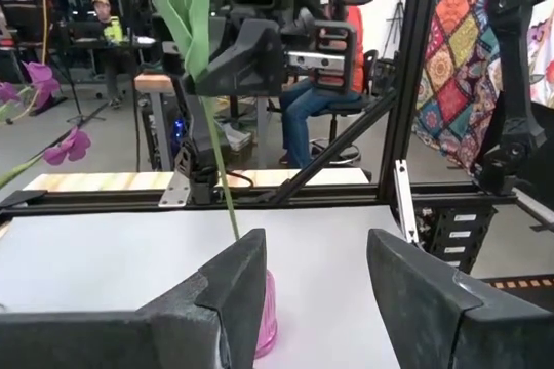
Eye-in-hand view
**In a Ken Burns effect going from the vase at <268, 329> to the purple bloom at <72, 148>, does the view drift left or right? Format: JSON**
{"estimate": "left"}

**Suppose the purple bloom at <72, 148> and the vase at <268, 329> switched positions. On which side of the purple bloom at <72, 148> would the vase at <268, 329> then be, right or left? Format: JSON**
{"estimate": "left"}

